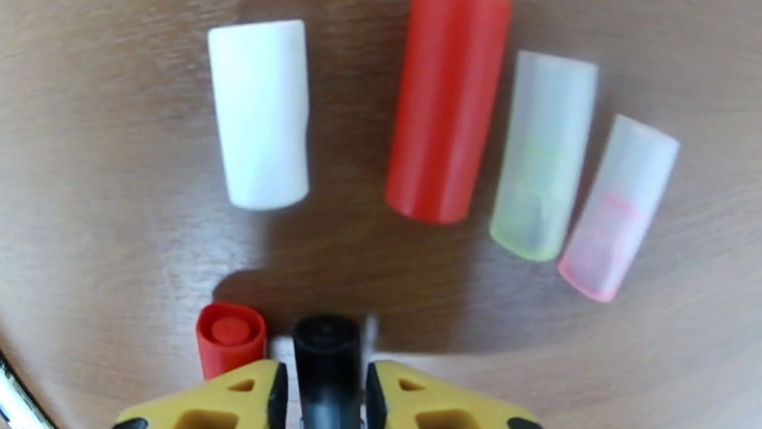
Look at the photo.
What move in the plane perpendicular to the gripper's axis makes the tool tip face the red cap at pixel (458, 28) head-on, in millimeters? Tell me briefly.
16 mm right and 72 mm up.
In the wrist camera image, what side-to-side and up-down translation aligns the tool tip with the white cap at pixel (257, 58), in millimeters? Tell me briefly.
Adjust 15 mm left and 66 mm up.
